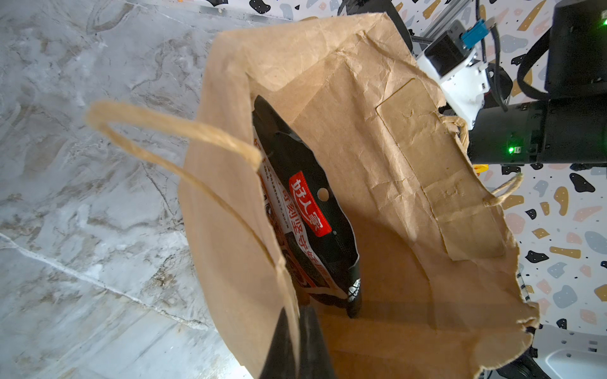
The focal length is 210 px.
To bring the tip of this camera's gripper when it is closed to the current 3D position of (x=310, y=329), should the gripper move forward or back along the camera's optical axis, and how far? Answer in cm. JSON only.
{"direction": "back", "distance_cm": 2.0}

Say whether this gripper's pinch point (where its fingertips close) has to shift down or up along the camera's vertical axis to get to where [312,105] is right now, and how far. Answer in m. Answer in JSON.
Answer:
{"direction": "up", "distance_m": 0.137}

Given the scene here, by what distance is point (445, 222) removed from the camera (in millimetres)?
203

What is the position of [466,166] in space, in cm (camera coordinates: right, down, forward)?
(14.5, -2.5, 18.5)

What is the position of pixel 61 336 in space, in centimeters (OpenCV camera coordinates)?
(-28.3, 15.4, 25.1)

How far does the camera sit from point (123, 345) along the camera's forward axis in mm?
269

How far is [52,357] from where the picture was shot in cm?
24.5

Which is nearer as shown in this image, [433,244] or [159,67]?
[433,244]

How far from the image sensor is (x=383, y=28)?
6.47 inches

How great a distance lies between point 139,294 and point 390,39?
39.2 cm

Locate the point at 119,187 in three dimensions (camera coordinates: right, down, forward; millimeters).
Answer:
(-258, -13, 305)

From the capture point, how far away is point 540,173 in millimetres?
557

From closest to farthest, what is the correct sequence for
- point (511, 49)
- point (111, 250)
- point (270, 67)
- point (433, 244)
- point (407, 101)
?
point (270, 67) < point (407, 101) < point (433, 244) < point (111, 250) < point (511, 49)

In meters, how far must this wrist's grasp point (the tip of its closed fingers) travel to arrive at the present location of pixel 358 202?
0.161

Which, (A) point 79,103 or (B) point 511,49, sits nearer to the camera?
(A) point 79,103

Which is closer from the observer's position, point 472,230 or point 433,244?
point 472,230

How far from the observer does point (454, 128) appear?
0.613 feet

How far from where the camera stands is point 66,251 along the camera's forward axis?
0.882 feet

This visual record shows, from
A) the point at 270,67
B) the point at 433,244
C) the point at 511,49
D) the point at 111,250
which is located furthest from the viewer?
the point at 511,49

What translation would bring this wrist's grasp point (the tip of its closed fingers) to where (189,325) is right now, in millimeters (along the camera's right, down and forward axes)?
(-156, 118, 204)

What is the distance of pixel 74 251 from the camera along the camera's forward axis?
27.2 cm

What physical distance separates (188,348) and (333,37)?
14.84 inches

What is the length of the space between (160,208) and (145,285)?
0.100 m

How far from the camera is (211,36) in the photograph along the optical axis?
418 mm

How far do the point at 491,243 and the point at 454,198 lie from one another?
0.144ft

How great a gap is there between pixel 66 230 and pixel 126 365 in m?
0.179

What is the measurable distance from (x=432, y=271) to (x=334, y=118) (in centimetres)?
17.3
